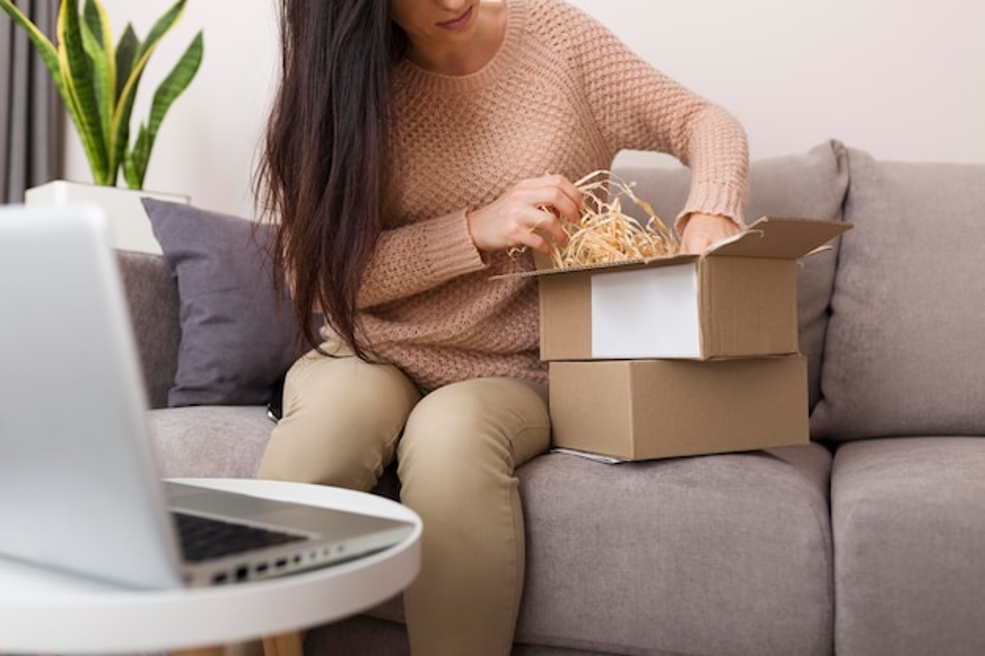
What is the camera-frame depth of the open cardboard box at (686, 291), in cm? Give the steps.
Edges: (527, 272), (826, 248)
Physical size across the line of sight ≈ 33.5 cm
Size in the image = √((826 − 527)² + (272 − 248)²) = 300 px
Focal length ≈ 1000 px
Depth = focal length × physical size ÷ size in the image = 1000 × 33.5 ÷ 300 = 111.7 cm
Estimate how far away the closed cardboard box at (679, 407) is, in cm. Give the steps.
Edges: (550, 412), (808, 404)
Physical size across the line of sight ≈ 29.7 cm
Size in the image = √((808 − 550)² + (412 − 404)²) = 258 px
Depth = focal length × physical size ÷ size in the image = 1000 × 29.7 ÷ 258 = 115.1 cm
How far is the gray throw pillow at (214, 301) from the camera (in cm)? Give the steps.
Edges: (211, 210), (237, 405)
Physical size across the line of sight ≈ 33.7 cm
Size in the image = √((237 − 211)² + (405 − 210)²) = 197 px
Depth = focal length × physical size ÷ size in the image = 1000 × 33.7 ÷ 197 = 171.1 cm
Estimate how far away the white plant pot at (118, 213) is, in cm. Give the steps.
Edges: (42, 184), (188, 203)
Physical size across the line of sight ≈ 32.5 cm
Size in the image = √((188 − 42)² + (203 − 184)²) = 147 px
Depth = focal length × physical size ÷ size in the image = 1000 × 32.5 ÷ 147 = 221.1 cm
